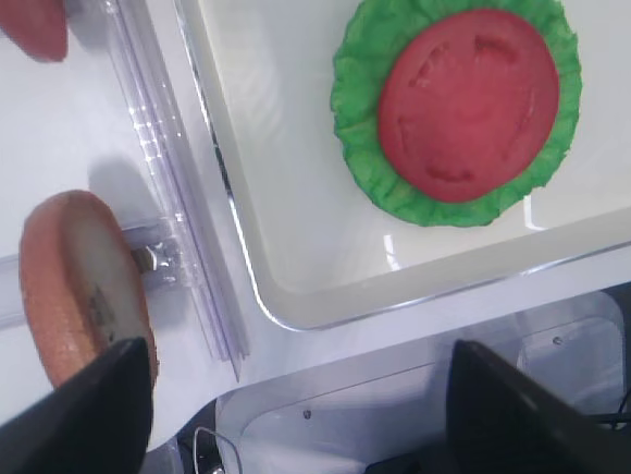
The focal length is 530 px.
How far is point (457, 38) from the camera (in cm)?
22.9
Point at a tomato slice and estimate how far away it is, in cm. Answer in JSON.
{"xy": [468, 106], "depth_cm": 23.7}
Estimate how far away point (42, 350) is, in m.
0.175
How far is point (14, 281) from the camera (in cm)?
26.4
